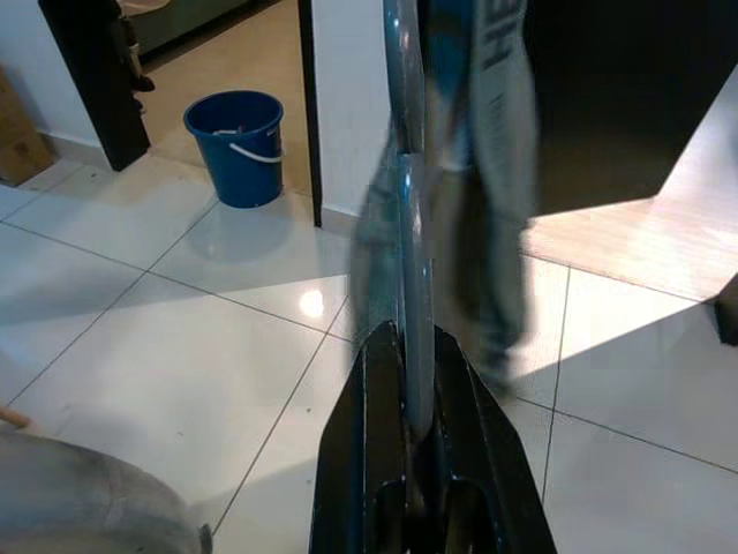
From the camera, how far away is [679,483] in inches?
34.92

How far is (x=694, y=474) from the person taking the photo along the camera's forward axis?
0.90m

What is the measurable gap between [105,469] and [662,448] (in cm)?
100.8

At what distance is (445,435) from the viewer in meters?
0.07

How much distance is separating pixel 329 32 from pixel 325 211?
1.595 feet

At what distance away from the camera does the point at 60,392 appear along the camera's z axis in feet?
3.31

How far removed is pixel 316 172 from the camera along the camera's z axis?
1.29 meters

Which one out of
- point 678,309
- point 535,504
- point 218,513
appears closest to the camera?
point 535,504

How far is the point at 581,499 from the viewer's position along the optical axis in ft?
2.87

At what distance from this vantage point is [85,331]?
1.13 m

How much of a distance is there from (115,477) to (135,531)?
50mm

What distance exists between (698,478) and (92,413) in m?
1.24

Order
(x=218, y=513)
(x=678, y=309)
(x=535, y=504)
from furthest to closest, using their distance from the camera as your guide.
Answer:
(x=678, y=309), (x=218, y=513), (x=535, y=504)

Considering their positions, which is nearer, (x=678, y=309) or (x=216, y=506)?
(x=216, y=506)

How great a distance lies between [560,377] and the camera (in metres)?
1.06

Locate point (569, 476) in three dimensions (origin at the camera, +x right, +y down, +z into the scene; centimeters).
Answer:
(39.6, 41.2, 90.4)

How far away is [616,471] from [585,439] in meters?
0.08

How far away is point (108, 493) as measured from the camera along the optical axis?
1.255ft

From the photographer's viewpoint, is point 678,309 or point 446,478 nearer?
point 446,478

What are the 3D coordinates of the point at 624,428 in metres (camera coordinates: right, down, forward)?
(0.543, 0.342, 0.969)

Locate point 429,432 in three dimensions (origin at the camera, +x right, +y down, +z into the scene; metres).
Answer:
(0.010, 0.026, 0.074)

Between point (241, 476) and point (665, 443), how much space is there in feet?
2.85

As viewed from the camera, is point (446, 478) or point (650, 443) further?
point (650, 443)
